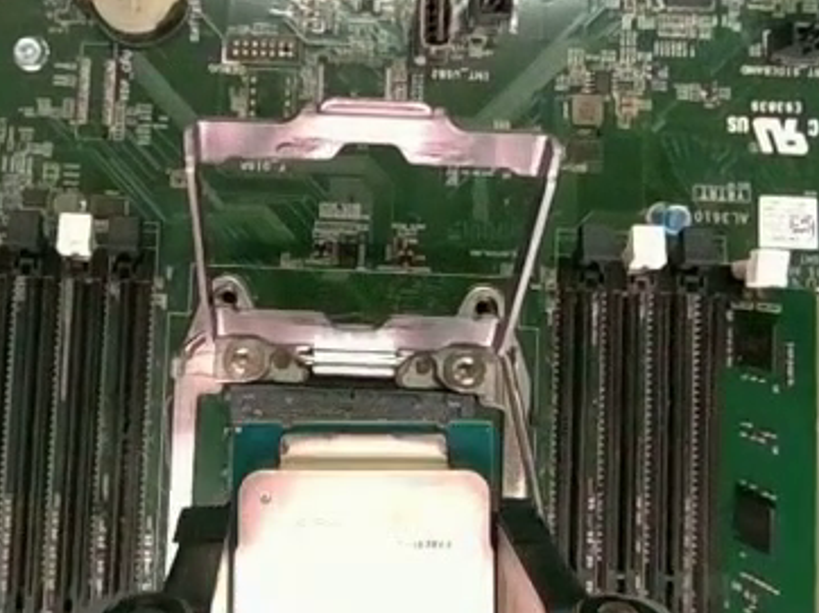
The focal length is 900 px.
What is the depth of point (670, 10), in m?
0.200
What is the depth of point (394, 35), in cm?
20.0
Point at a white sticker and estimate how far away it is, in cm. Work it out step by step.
Location: (783, 216)
Edges: (759, 223), (817, 223)
Apparent size = 817 − 759 = 58 px
Actual size ≈ 1.3 cm
Distance = focal length × actual size / apparent size = 900 × 1.3 / 58 = 20.2 cm
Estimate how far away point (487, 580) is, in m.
0.147
